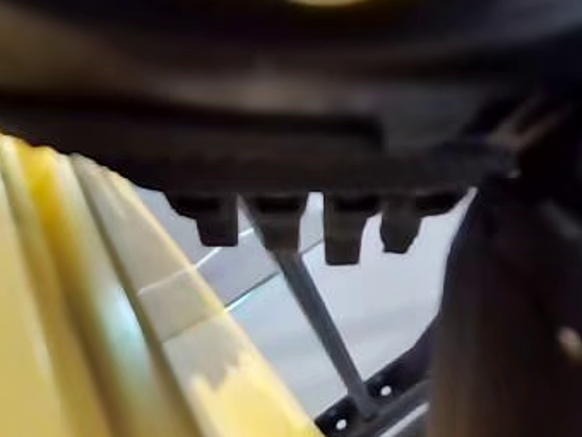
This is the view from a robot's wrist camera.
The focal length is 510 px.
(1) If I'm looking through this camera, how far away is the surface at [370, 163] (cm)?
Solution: approx. 6 cm
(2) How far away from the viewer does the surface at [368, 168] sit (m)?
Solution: approx. 0.06 m
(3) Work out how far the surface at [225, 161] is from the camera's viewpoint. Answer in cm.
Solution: approx. 6 cm
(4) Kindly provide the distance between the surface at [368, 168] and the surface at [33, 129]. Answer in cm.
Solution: approx. 4 cm
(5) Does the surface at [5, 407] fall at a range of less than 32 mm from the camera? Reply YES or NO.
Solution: NO
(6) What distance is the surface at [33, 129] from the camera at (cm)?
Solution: approx. 6 cm
